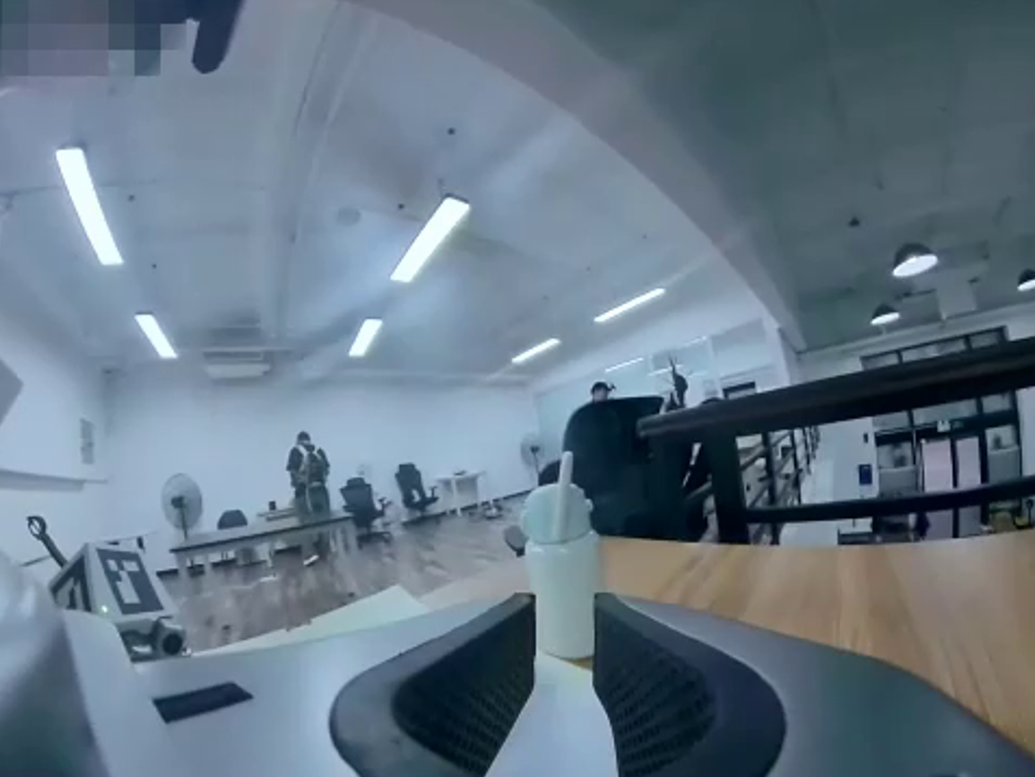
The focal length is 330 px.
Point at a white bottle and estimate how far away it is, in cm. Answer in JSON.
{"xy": [563, 580], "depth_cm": 30.5}
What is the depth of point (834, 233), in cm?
289.2
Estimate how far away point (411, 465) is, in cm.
537.1
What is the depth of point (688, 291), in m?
4.639
